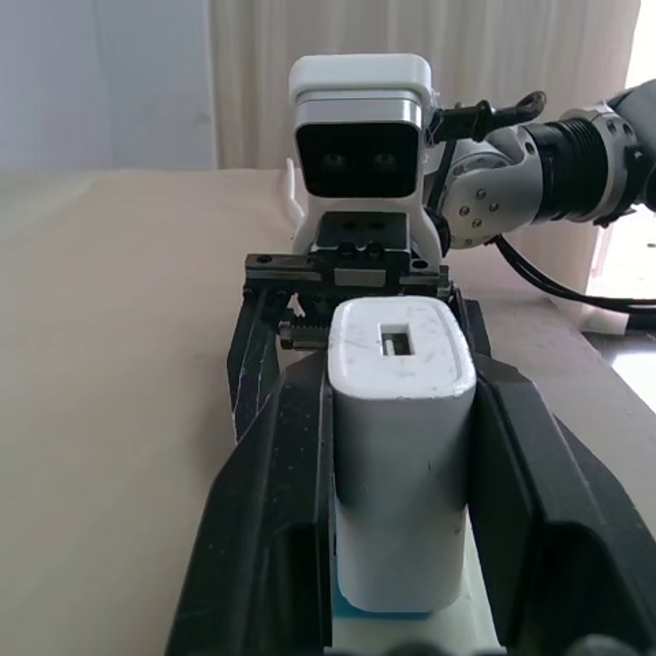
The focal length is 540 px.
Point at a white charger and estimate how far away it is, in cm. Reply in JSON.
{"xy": [401, 372], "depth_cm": 8.2}
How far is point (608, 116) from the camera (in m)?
0.28
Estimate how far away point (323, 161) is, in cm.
18.2
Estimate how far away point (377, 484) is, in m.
0.08
